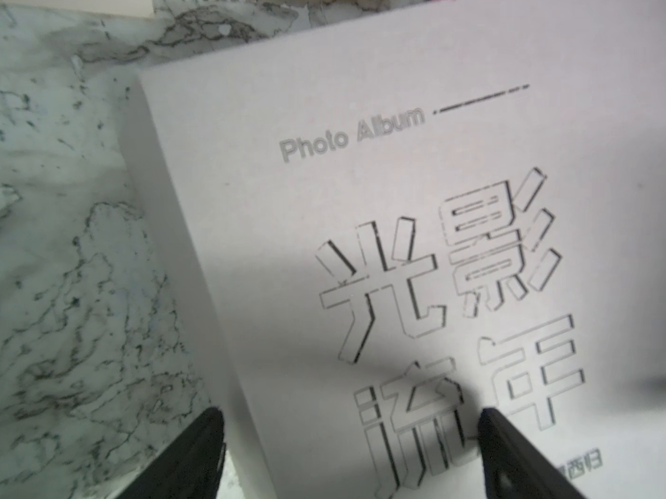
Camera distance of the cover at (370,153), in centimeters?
7.9 cm
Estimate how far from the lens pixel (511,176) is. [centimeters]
8.5 cm
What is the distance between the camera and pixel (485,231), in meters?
0.085 m
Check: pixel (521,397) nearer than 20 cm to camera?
yes
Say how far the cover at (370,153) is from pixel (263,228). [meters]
0.032 m
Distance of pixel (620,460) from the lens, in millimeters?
96 mm
